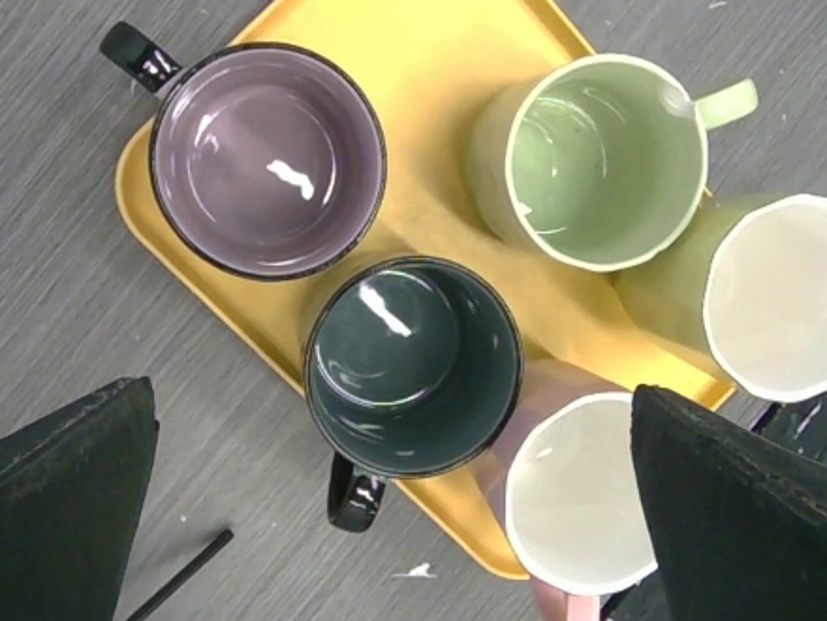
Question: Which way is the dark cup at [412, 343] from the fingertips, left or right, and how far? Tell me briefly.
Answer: Just about 0.7 centimeters right.

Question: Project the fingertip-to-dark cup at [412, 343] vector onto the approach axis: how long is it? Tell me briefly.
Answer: Looks like 16.0 centimeters.

